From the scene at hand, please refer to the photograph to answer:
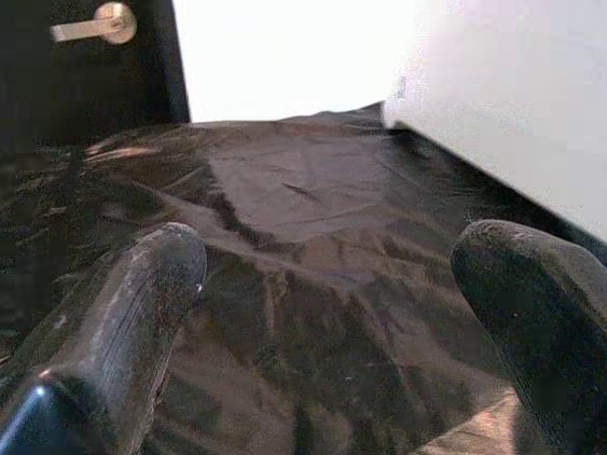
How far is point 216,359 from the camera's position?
9.00 inches

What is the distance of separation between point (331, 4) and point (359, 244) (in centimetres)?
55.8

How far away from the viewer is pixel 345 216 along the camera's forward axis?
38.1 centimetres

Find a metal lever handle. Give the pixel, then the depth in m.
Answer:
[98,24], 0.696 m

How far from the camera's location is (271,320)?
25.4 centimetres

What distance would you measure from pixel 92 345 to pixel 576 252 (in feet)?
0.254

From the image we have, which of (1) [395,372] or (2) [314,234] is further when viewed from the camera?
(2) [314,234]

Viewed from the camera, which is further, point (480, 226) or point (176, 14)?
point (176, 14)

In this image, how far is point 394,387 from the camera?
0.210m

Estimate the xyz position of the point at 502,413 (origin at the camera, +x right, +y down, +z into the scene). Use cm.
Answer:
(8.9, 8.3, 19.8)

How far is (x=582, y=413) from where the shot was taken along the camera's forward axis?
0.215ft

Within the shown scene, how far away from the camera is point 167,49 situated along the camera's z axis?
2.379ft

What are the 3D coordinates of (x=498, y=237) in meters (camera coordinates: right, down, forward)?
(0.038, 0.002, 0.087)

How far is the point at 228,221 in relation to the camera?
1.207 feet

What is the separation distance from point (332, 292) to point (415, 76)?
0.397 metres

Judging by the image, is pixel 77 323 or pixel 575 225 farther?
pixel 575 225

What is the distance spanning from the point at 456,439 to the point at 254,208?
254mm

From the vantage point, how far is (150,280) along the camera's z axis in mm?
74
